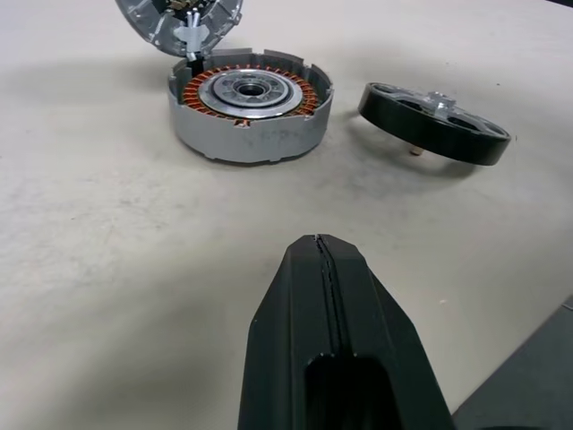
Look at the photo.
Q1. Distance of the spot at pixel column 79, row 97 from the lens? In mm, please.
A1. 226 mm or so.

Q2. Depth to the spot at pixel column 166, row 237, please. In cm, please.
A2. Roughly 14.9 cm.

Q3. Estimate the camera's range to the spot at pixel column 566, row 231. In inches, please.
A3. Approximately 6.8 in.

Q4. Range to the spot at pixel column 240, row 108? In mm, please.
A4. 184 mm from the camera.

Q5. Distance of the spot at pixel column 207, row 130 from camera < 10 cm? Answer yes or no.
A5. No.

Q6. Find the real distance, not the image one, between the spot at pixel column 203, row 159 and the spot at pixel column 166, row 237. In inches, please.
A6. Around 2.3 in, point to point.

